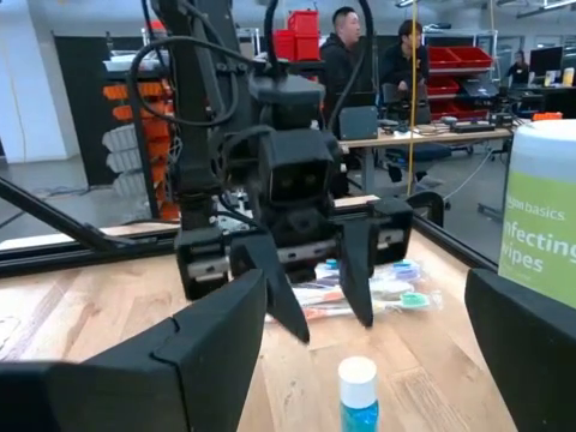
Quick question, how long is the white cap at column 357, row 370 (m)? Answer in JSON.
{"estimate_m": 0.028}
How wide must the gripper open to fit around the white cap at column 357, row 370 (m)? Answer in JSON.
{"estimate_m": 0.020}
